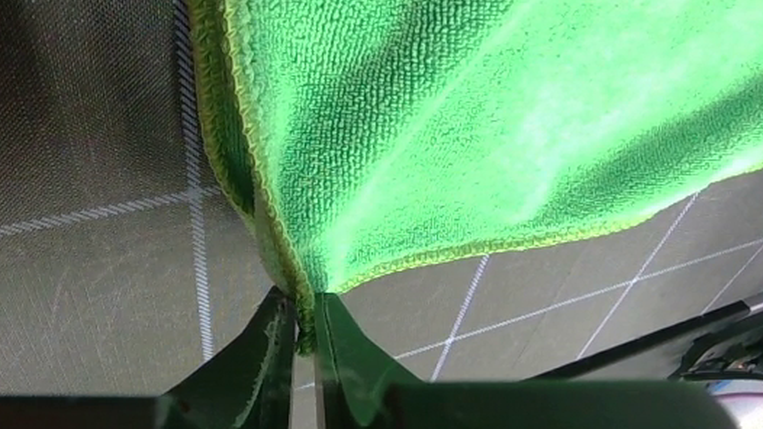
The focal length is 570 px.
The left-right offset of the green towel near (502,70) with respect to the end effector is 4.9 centimeters to the right.
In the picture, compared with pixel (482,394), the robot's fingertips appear higher.
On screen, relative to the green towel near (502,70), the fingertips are lower.
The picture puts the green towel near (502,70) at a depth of 13.8 centimeters.
